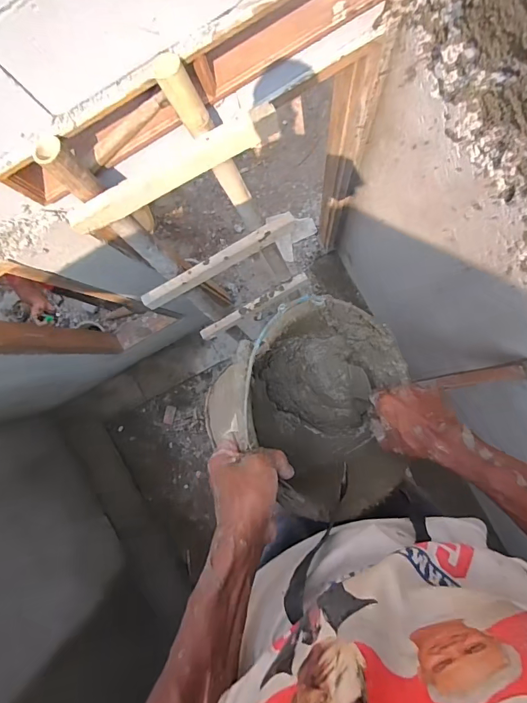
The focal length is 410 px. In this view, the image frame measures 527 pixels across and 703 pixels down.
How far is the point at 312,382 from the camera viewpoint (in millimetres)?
653

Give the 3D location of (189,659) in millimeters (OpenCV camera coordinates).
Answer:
(-60, 254, 342)

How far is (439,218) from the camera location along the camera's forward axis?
4.411ft

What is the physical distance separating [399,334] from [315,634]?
2184 mm

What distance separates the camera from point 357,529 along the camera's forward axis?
1.463 ft

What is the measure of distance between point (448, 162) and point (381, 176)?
54.2 centimetres

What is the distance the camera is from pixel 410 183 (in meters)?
1.425

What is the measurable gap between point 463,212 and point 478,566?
1.102 metres

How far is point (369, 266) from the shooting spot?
2485mm

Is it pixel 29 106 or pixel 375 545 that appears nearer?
pixel 375 545

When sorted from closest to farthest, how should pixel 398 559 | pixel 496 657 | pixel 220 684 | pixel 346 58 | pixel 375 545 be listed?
pixel 496 657 < pixel 398 559 < pixel 220 684 < pixel 375 545 < pixel 346 58

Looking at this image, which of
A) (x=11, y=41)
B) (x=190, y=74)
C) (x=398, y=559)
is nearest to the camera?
(x=398, y=559)

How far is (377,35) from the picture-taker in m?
0.998

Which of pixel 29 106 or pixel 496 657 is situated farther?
pixel 29 106

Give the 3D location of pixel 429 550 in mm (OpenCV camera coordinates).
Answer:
(140, 168, 345)

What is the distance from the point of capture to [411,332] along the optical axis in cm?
218.3

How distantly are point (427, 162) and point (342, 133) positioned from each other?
1.399 ft

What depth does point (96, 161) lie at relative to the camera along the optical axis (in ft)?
2.971

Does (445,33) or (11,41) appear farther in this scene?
(445,33)

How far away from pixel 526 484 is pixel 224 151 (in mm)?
828

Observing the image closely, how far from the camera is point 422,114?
110.9 cm

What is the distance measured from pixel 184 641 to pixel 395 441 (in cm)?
32.3

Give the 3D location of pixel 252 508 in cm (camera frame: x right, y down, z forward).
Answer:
(-1.0, 15.3, 40.1)
